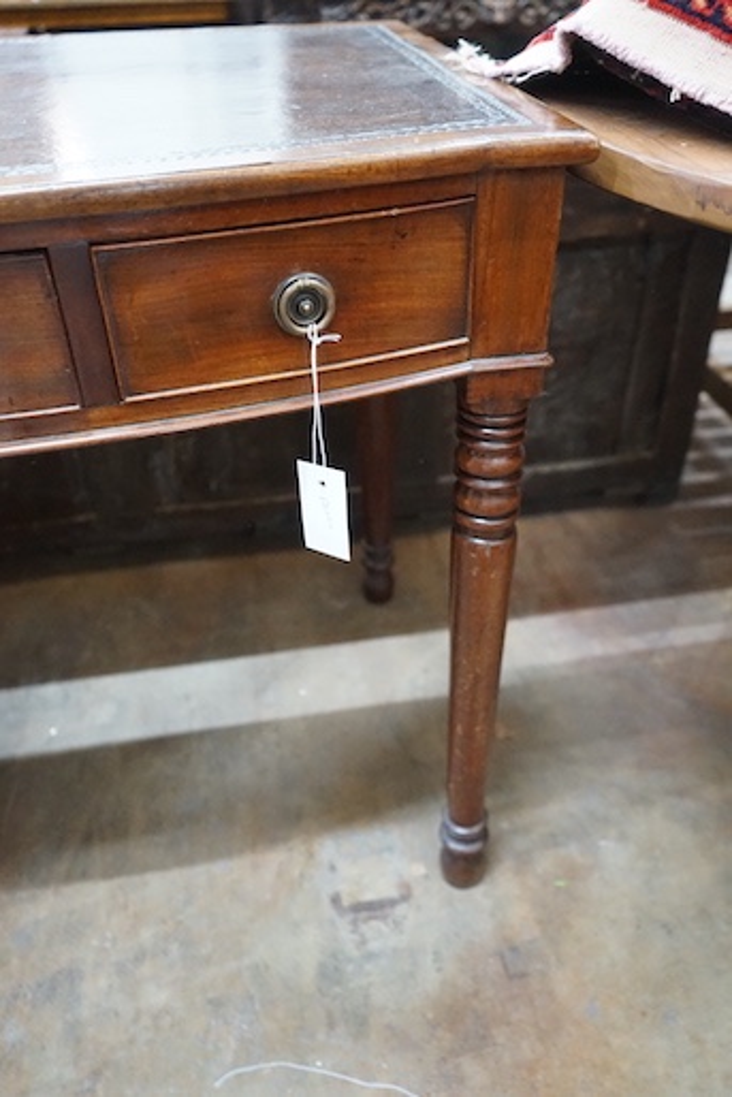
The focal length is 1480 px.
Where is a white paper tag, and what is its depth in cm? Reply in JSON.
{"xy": [325, 509], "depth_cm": 143.7}
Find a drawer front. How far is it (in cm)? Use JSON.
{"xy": [240, 284], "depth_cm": 129.3}
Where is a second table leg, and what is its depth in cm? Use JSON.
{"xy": [481, 613], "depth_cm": 153.1}
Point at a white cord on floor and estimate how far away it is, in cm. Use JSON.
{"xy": [312, 1070], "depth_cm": 156.1}
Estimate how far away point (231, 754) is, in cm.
192.8
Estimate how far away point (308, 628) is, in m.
2.161
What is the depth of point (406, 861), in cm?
178.0
